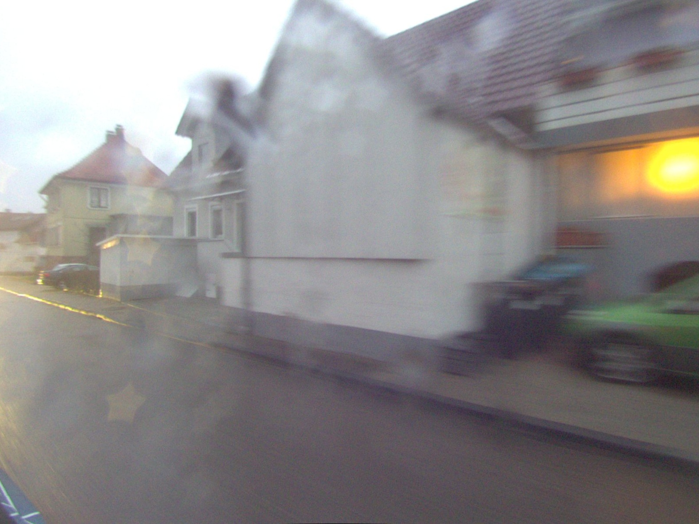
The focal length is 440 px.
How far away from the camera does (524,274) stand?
7136mm

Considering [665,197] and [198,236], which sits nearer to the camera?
[665,197]

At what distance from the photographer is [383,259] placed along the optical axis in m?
6.13

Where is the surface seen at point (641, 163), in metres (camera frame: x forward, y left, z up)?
(7.79, -5.14, 1.70)

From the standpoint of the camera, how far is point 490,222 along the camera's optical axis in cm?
676

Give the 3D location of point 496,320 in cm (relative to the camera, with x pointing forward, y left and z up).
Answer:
(627, -210, -81)

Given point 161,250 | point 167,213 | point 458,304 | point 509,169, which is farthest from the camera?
point 167,213

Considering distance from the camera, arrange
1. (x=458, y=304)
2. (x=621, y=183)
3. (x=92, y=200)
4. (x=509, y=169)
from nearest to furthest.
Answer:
(x=458, y=304), (x=509, y=169), (x=621, y=183), (x=92, y=200)

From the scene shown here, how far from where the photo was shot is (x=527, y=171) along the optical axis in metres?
7.90

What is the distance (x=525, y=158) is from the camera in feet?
25.5

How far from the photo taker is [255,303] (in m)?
8.44

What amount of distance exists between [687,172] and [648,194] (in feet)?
2.00

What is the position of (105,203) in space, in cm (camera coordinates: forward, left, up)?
(3358, 1899, 440)

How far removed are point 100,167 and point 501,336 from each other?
36355mm

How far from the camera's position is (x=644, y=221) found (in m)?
7.69

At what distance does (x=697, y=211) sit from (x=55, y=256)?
4085 cm

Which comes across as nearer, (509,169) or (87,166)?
(509,169)

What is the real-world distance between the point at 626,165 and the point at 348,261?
5453 mm

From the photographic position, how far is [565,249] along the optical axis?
7998mm

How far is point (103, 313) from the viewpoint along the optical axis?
1433 cm

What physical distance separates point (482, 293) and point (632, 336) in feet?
6.42

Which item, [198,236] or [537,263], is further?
[198,236]

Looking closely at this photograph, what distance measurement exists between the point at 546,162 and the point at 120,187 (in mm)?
33502
